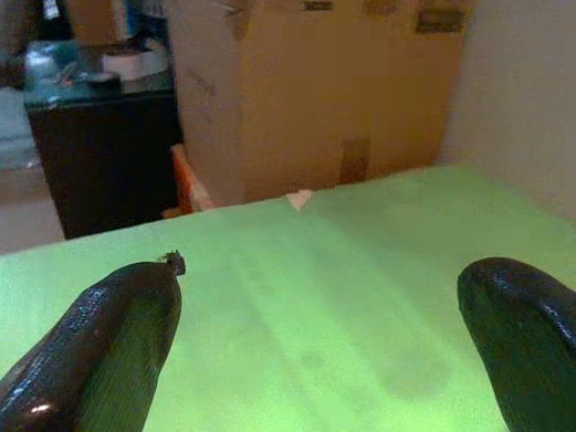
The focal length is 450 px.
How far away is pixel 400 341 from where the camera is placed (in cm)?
36.6

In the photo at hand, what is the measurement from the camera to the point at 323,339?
0.363 meters

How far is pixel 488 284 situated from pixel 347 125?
50.7 cm

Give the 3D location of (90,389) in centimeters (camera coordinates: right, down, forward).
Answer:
(-2.8, 2.4, 6.1)

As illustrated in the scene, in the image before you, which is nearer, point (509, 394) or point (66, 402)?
point (66, 402)

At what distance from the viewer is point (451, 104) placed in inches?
25.31

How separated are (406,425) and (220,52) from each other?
0.438m

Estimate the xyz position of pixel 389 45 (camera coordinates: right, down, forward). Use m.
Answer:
(0.123, -0.205, 0.551)

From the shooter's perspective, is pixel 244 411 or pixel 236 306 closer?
pixel 244 411

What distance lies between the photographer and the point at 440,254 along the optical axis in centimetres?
47.5

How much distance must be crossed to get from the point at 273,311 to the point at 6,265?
0.862 ft

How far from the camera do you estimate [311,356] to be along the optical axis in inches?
13.68

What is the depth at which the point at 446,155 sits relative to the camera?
2.204ft

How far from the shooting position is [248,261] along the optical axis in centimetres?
44.5

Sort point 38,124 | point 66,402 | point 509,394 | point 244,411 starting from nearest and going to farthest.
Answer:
point 66,402 → point 509,394 → point 244,411 → point 38,124

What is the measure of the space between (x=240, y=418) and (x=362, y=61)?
42.2 centimetres

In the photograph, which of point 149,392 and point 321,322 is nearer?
point 149,392

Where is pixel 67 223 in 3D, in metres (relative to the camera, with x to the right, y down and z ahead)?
(-0.428, 0.016, 0.868)

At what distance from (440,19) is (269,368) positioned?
1.546 feet

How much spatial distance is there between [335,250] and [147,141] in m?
0.531

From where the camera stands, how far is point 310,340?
36.1cm

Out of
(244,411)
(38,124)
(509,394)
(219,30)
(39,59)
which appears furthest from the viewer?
(39,59)

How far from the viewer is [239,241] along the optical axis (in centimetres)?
47.1
